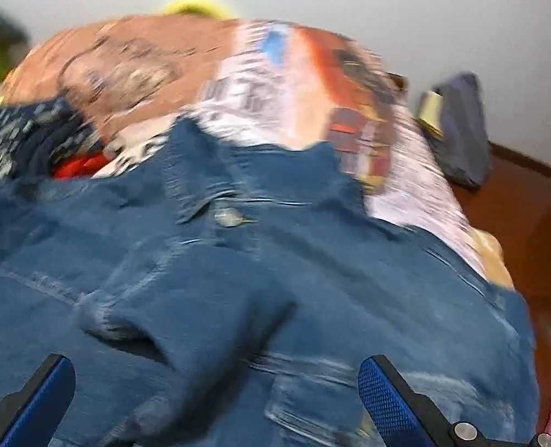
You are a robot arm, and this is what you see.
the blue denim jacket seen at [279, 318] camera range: 0.228 metres
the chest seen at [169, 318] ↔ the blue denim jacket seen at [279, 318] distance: 0.078 metres
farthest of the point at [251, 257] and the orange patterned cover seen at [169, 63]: the orange patterned cover seen at [169, 63]
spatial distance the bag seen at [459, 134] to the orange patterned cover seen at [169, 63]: 1.162 metres
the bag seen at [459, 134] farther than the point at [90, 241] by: 0.958 metres
